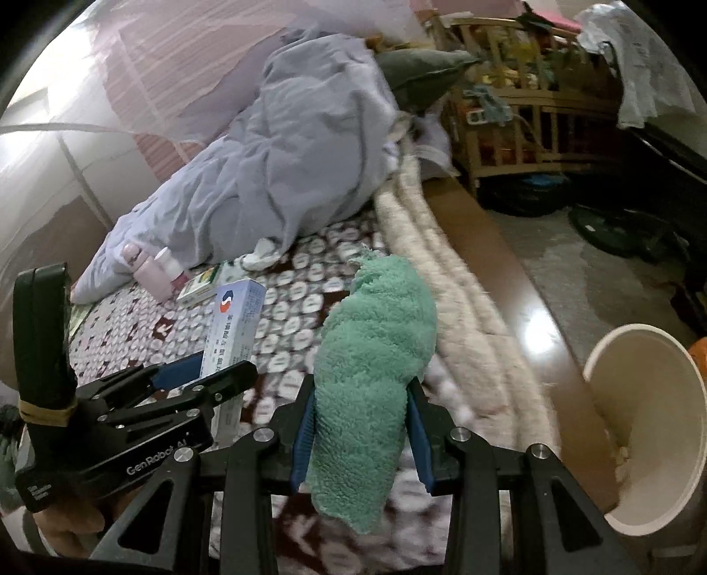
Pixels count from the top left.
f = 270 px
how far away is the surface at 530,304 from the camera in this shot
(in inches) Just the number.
8.2
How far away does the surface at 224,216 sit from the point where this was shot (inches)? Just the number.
15.0
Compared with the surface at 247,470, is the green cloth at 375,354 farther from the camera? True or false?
True.
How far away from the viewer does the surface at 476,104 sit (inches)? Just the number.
24.3
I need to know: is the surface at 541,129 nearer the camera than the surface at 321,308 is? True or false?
False.
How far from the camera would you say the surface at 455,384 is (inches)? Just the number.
6.2
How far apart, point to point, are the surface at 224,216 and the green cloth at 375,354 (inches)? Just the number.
15.4
